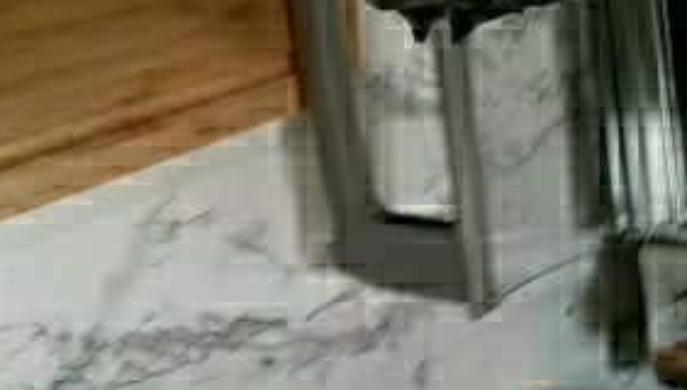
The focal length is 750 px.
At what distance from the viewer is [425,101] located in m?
0.357

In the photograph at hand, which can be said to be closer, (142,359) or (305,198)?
(142,359)

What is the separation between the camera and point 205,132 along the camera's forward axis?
272 millimetres

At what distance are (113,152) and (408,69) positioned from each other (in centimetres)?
15.4

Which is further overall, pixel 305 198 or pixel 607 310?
pixel 607 310

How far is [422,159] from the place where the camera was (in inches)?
13.99

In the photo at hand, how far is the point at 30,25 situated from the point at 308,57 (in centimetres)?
10.0

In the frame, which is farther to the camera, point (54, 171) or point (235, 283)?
point (235, 283)

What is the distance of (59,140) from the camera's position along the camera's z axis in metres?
0.243

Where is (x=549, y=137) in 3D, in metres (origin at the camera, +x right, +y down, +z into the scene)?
(0.109, -0.031, 0.404)

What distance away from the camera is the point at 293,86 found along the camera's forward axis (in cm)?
29.4

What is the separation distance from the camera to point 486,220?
0.881 ft

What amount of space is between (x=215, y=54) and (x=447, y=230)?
0.106 m

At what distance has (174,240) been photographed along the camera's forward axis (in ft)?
0.930

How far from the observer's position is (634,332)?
41.8cm

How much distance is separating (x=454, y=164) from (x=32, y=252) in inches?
5.78

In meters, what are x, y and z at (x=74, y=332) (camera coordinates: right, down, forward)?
(-0.094, 0.048, 0.261)

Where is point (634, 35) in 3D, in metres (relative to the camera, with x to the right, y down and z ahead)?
(0.146, -0.080, 0.383)

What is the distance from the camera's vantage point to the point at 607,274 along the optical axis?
42.7 cm

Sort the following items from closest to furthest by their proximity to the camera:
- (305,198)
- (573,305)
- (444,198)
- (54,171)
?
(54,171) → (305,198) → (444,198) → (573,305)

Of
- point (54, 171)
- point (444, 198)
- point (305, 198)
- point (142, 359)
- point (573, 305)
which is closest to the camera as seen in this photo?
point (54, 171)

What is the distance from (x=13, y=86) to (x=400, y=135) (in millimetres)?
174

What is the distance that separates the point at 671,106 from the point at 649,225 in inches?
2.40
